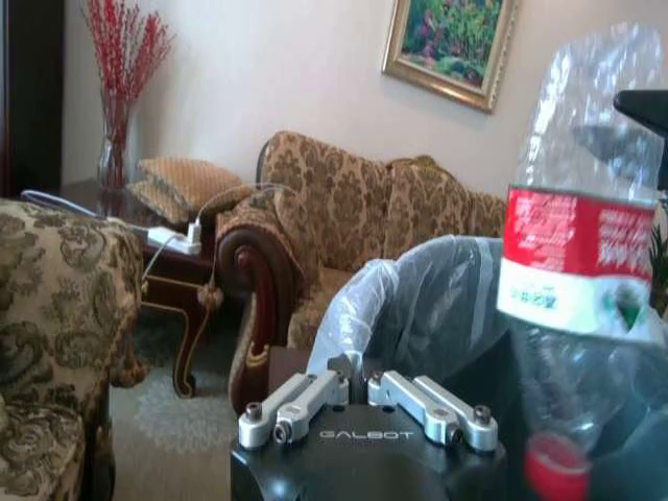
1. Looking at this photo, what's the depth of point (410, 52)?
2.13m
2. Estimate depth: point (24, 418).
0.63m
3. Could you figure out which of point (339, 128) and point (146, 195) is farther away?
Point (339, 128)
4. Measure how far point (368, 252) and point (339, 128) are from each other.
0.64m
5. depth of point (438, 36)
2.13m
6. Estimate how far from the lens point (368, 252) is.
1.94m
